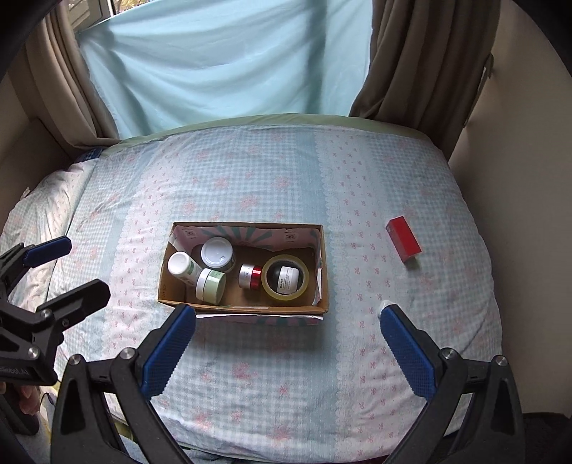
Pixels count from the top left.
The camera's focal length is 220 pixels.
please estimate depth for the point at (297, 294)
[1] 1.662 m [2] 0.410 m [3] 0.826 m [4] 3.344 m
2
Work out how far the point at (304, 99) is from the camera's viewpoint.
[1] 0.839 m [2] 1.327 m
1
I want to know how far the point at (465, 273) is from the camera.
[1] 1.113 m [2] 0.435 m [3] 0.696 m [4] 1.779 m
2
